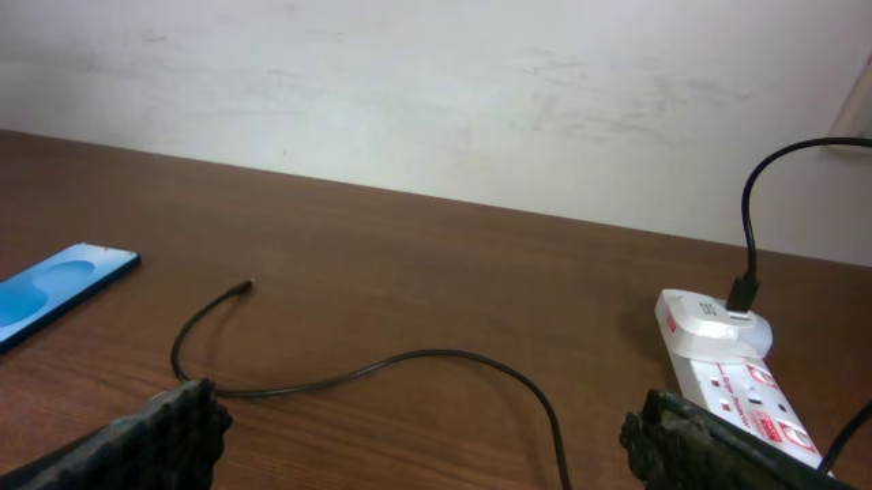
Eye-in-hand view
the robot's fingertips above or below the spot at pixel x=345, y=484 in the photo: above
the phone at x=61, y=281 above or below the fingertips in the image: above
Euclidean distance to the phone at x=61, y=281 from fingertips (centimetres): 43.8
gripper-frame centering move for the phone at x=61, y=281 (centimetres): left: 32.8; down: 11.9
